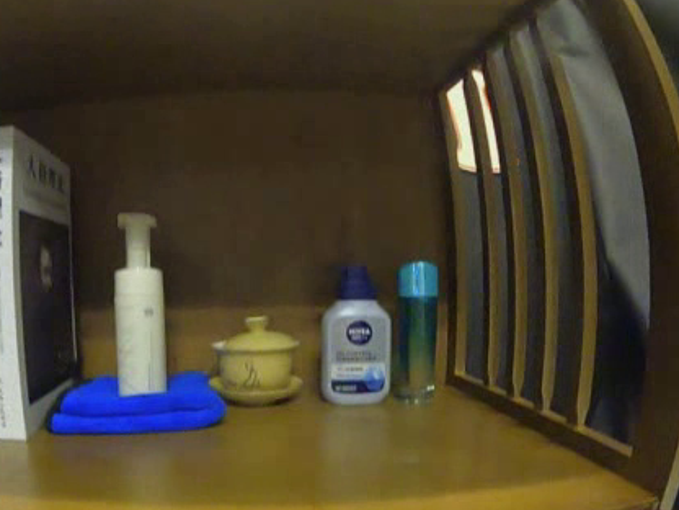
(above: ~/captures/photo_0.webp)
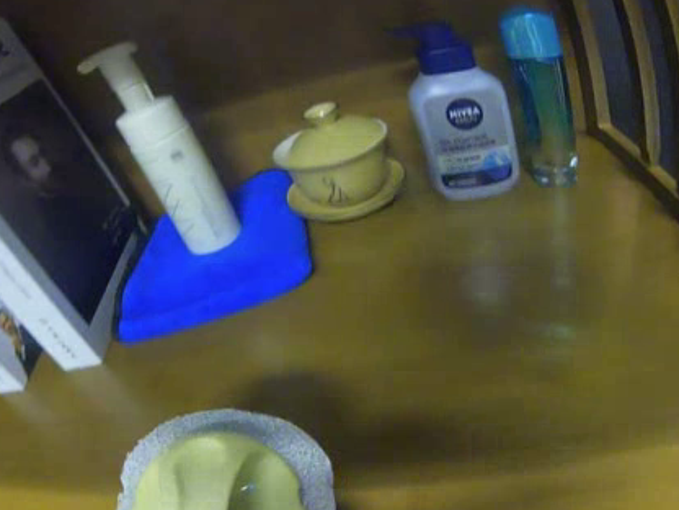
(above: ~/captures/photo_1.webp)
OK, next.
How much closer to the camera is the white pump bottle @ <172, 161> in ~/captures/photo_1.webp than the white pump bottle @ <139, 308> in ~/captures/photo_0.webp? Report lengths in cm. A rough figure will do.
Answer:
9
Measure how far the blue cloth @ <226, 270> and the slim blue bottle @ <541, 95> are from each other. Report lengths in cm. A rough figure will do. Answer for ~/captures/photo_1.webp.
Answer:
24
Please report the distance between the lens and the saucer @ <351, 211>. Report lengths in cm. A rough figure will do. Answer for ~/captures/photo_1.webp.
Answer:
37
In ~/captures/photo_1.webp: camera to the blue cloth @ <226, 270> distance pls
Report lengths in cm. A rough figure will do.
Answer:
33
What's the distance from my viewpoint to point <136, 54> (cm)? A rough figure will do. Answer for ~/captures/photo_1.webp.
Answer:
37
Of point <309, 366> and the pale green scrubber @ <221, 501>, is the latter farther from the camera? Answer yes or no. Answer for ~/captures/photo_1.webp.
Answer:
No.
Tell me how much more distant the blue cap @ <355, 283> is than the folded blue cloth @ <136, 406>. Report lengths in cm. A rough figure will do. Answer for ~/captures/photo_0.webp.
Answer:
12
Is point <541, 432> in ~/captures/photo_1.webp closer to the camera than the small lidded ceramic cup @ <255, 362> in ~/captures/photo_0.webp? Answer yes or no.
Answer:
Yes.
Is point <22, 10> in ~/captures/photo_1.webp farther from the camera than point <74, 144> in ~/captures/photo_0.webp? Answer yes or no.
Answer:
No.
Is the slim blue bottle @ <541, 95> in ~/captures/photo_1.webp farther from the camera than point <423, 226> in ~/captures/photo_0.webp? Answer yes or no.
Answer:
No.
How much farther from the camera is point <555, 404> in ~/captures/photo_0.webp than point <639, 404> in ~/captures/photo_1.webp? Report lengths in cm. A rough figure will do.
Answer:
17
